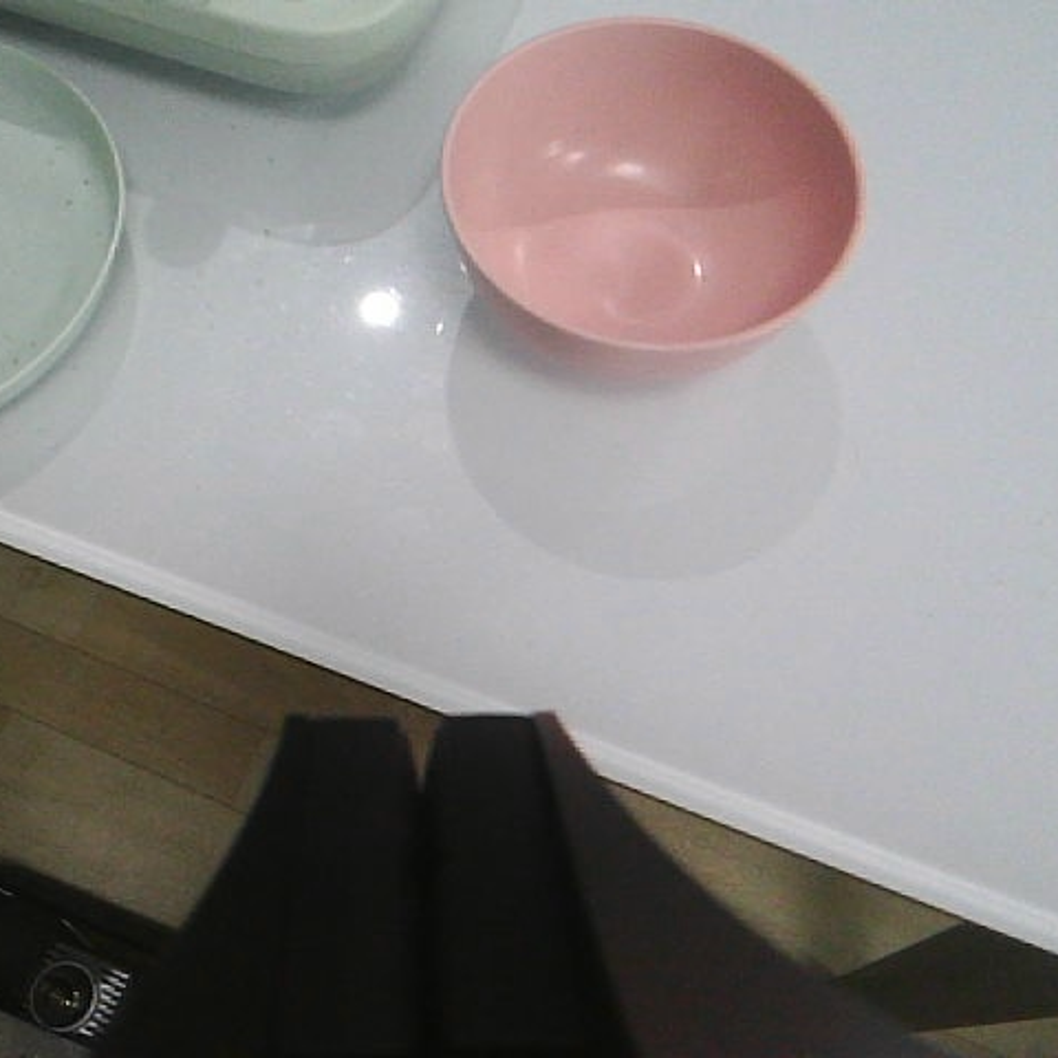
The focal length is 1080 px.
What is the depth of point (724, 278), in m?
0.388
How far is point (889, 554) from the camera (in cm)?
35.8
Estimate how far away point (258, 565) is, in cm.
35.9
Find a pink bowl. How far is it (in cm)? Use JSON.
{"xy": [655, 188], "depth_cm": 40.0}
